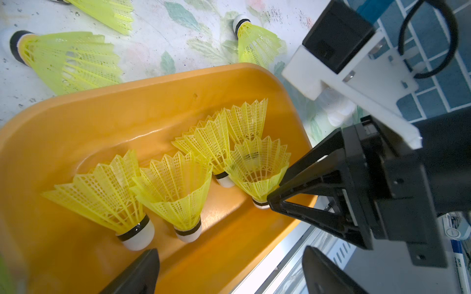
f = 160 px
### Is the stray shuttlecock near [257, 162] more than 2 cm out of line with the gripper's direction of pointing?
Yes.

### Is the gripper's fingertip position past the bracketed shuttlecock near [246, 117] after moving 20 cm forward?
Yes.

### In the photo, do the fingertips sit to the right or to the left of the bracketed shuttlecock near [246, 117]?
Left.

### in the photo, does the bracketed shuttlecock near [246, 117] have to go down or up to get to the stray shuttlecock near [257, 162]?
Down.

